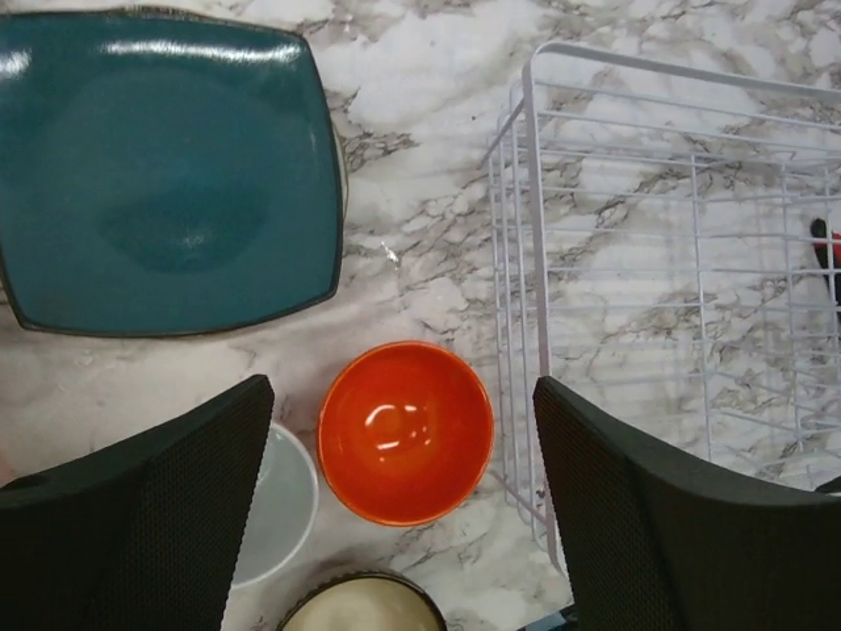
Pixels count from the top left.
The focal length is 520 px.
Input: Which side of centre, right or left, is the only one the part of the teal plate at 171,170 is present in?
Output: left
Input: To move the teal plate at 171,170 off the picture by the shortest route, should it be slid left or right?
Output: left
